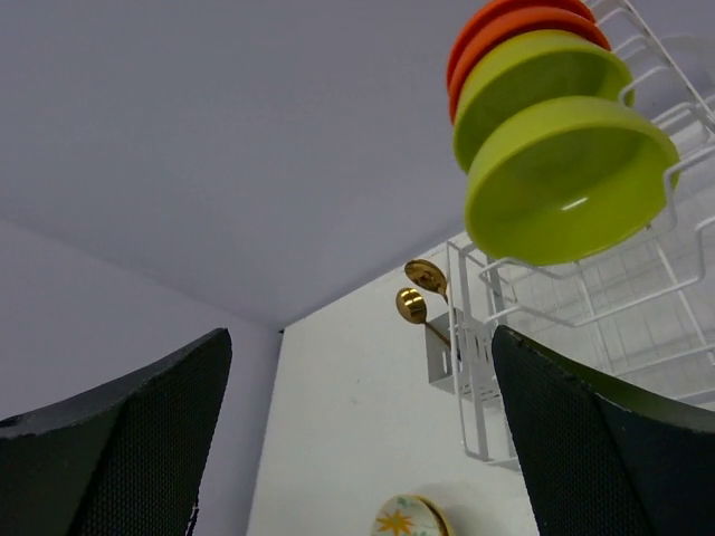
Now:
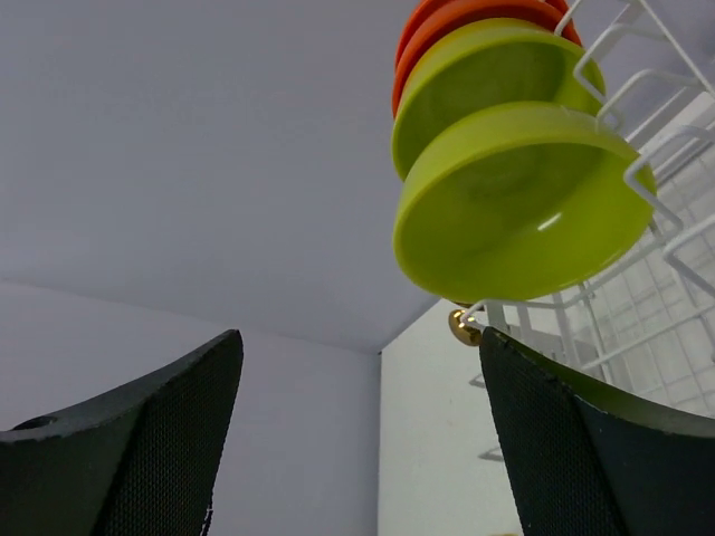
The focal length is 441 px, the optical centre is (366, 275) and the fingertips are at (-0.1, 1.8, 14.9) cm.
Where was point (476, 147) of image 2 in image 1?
[552, 126]
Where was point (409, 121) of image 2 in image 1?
[477, 105]
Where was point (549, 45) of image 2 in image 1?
[601, 57]
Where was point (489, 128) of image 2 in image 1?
[564, 112]
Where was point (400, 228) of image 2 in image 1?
[476, 192]
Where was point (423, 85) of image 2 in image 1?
[498, 76]
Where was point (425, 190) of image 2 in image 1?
[506, 158]
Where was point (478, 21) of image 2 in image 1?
[540, 30]
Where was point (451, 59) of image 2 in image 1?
[524, 58]
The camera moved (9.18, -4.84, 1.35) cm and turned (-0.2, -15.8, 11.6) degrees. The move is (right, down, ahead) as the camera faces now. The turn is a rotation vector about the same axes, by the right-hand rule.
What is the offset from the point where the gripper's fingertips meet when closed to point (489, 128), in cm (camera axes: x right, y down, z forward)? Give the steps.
Same point in image 1: (564, 112)
Lens distortion: small
With the camera's turn undone = (564, 112) rotated by (0.2, 15.8, -11.6) degrees = (687, 25)
Shift in x = 687 - 489 = 198 px
Pixels from centre = 687 - 366 = 321 px
Depth = (focal length · move right - pixels from centre · move ahead) / shift = (441 · 9.18 - 321 · 1.35) / 198 = (4048.38 - 433.35) / 198 = 3615.03 / 198 = 18.3 cm
Right of the camera = (x - centre x) · depth / focal length = (489 - 366) · 18.3 / 441 = 5.1 cm
Down from the camera = (y - centre y) · depth / focal length = (128 - 275) · 18.3 / 441 = -6.1 cm
From the fingertips = (right, down, depth) - fingertips = (5.1, -6.1, 18.3) - (-0.1, 1.8, 14.9) = (5.2, -7.9, 3.4) cm
Between the fingers? no
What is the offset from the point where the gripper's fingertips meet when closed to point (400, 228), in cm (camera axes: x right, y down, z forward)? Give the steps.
Same point in image 1: (476, 192)
Lens distortion: small
With the camera's turn undone = (476, 192) rotated by (0.2, 15.8, -11.6) degrees = (595, 145)
Shift in x = 595 - 400 = 195 px
Pixels from centre = 595 - 366 = 229 px
Depth = (focal length · move right - pixels from centre · move ahead) / shift = (441 · 9.18 - 229 · 1.35) / 195 = (4048.38 - 309.15) / 195 = 3739.23 / 195 = 19.2 cm
Right of the camera = (x - centre x) · depth / focal length = (400 - 366) · 19.2 / 441 = 1.5 cm
Down from the camera = (y - centre y) · depth / focal length = (228 - 275) · 19.2 / 441 = -2.0 cm
From the fingertips = (right, down, depth) - fingertips = (1.5, -2.0, 19.2) - (-0.1, 1.8, 14.9) = (1.6, -3.8, 4.3) cm
Between the fingers? no
